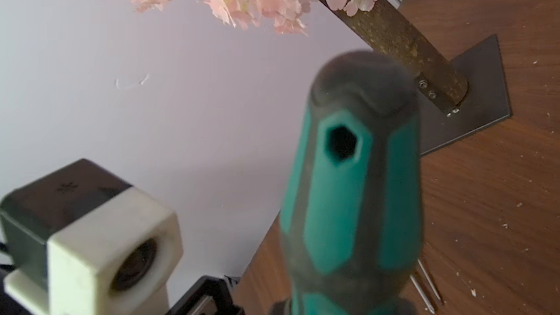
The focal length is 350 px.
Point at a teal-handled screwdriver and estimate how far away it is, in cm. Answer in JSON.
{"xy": [374, 233], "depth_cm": 6.3}
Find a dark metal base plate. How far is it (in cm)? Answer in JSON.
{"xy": [479, 62], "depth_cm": 48.8}
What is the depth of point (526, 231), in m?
0.330
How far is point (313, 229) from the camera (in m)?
0.065
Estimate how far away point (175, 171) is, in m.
0.684
